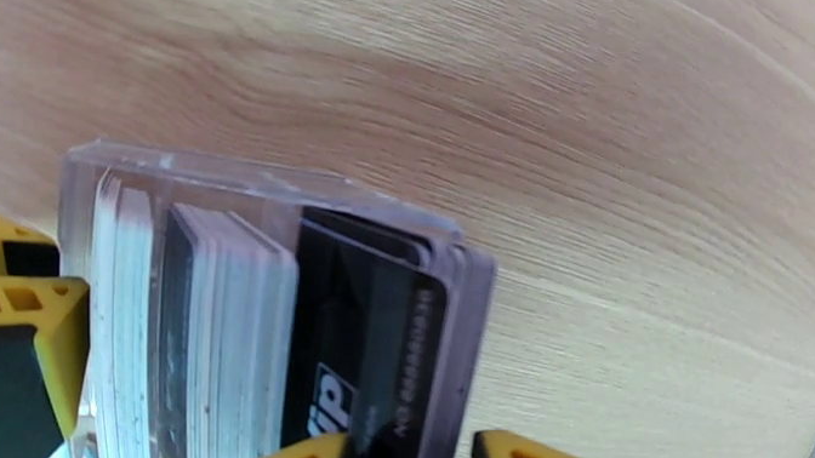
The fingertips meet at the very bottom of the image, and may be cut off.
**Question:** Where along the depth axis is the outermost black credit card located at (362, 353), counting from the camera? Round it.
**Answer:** about 4 inches

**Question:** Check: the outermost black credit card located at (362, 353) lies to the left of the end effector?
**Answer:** yes

